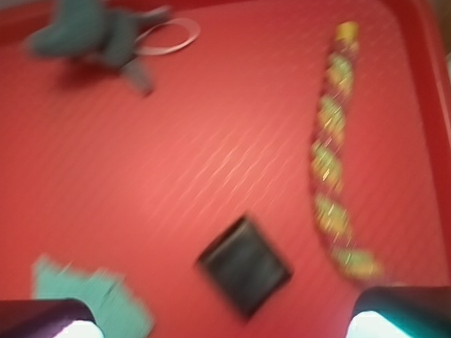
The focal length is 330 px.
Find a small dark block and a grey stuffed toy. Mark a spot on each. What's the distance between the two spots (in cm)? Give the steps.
Small dark block: pixel (240, 261), depth ≈ 19.3 cm
Grey stuffed toy: pixel (89, 31), depth ≈ 18.1 cm
Difference in the image plane ≈ 15.7 cm
Depth difference = 19.3 − 18.1 = 1.2 cm
Straight-line distance = √(difference in the image plane² + depth difference²) = √(15.7² + 1.2²) = 15.7 cm
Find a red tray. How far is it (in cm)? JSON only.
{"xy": [38, 157], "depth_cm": 22.1}
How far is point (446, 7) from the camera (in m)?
0.200
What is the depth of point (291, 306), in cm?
20.9
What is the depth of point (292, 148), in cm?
21.9
